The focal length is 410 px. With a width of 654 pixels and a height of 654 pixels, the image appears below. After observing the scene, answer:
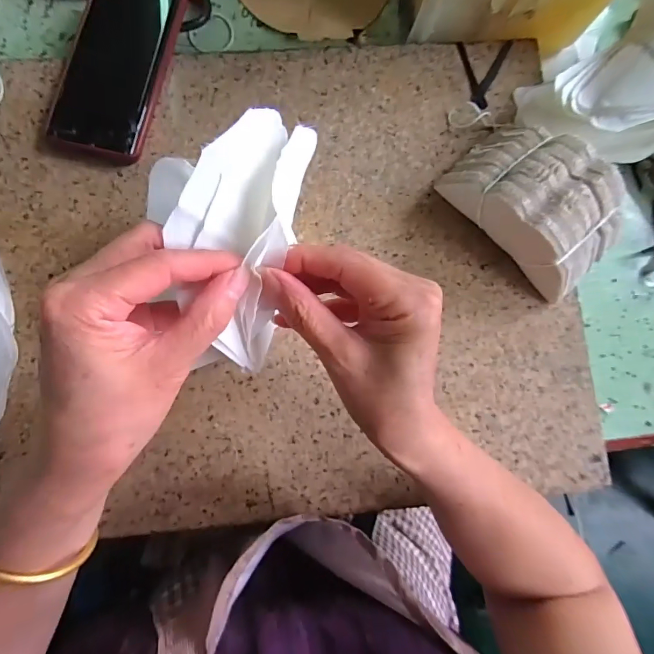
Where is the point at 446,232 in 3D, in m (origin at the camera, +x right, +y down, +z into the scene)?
(0.099, -0.078, 0.344)

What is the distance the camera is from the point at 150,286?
16.9cm

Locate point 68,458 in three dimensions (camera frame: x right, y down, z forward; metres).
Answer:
(-0.102, 0.052, 0.163)

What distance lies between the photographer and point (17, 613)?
0.683 feet

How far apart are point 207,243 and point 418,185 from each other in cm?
22.2

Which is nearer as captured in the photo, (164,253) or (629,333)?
(164,253)

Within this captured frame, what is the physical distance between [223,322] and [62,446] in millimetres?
79

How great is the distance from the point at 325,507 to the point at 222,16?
0.447 meters

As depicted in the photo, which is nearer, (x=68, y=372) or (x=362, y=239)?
(x=68, y=372)

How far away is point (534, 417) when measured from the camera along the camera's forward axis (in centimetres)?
33.1

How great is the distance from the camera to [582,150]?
0.962 feet

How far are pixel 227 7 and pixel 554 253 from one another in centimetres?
36.9

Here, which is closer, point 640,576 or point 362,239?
point 362,239

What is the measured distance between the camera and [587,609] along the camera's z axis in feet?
0.892

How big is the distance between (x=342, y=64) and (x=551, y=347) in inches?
11.80

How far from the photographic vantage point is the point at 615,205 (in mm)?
299

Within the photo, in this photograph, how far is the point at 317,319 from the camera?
19.1 cm

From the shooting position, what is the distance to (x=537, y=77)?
37.2 centimetres

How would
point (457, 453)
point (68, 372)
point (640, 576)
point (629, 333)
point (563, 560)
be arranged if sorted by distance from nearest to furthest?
point (68, 372)
point (457, 453)
point (563, 560)
point (629, 333)
point (640, 576)

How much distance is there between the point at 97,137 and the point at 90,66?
61 mm

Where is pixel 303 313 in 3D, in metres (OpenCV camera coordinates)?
(-0.011, -0.006, 0.190)

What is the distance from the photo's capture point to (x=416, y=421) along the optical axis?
0.203 meters

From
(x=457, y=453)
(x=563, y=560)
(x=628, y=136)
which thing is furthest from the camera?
(x=628, y=136)
